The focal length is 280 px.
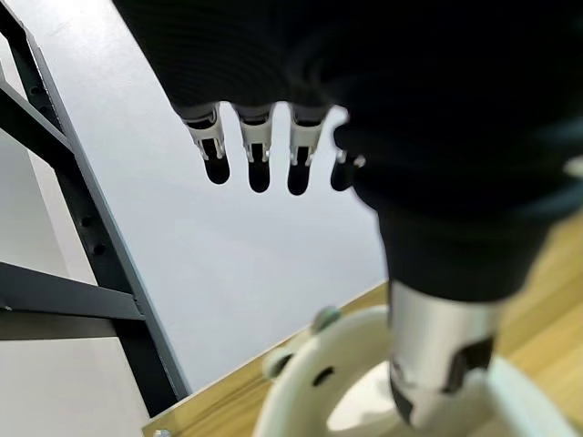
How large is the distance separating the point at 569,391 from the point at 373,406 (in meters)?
0.106

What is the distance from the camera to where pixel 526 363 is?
0.512ft

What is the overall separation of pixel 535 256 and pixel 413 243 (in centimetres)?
2.6

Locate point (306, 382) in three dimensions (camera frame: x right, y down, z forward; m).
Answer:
(0.005, 0.097, 0.187)

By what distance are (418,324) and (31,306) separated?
0.510 feet

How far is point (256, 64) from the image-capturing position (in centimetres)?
6.5

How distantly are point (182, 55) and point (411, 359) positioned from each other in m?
0.100

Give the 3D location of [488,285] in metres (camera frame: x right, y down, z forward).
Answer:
(0.042, 0.011, 0.062)

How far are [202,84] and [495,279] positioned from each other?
85 millimetres

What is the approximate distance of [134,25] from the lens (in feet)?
0.201

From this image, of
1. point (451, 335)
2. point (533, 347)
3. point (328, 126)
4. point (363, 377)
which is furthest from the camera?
point (328, 126)

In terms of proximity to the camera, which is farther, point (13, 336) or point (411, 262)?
point (13, 336)

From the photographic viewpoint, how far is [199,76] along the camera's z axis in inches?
2.84

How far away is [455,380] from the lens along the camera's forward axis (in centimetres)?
8.1

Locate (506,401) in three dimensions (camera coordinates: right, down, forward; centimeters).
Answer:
(7.1, 5.6, 9.5)

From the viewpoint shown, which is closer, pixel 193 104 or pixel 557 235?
pixel 193 104

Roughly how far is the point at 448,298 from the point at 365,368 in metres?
0.144

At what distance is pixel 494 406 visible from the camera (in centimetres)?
9.7

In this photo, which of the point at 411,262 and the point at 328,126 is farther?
the point at 328,126

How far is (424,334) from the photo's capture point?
0.075 m

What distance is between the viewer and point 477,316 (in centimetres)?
6.8

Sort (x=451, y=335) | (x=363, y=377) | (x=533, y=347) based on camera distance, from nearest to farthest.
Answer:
1. (x=451, y=335)
2. (x=533, y=347)
3. (x=363, y=377)

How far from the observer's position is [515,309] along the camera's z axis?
166mm
